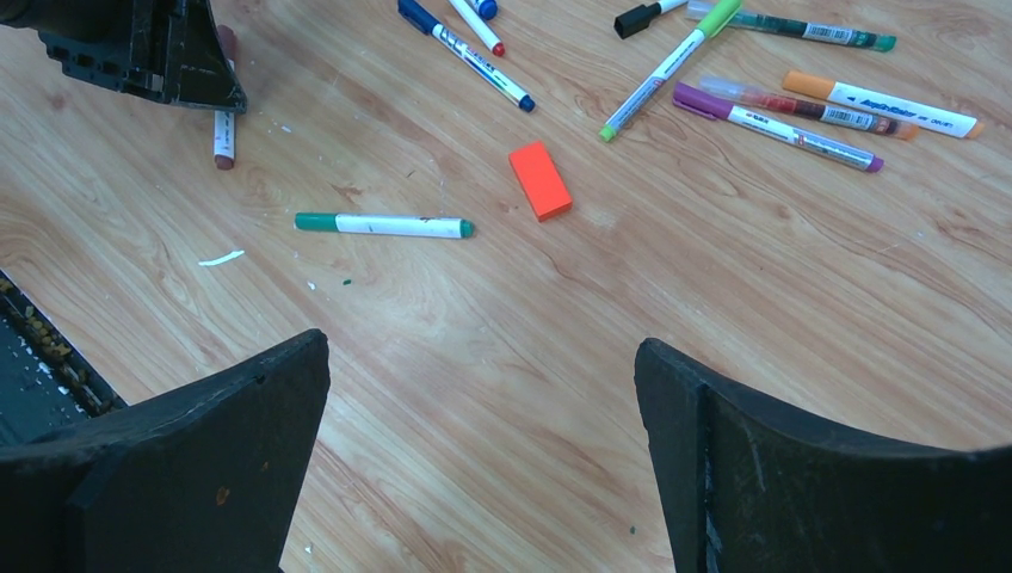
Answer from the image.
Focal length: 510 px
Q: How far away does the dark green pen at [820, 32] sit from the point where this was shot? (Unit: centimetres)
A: around 35.5 cm
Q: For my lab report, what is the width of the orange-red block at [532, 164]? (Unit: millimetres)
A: around 25 mm
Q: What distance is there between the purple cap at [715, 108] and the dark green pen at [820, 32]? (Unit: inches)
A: around 3.8 in
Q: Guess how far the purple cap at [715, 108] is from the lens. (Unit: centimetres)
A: around 34.5 cm
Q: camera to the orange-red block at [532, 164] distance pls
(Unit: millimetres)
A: around 341 mm
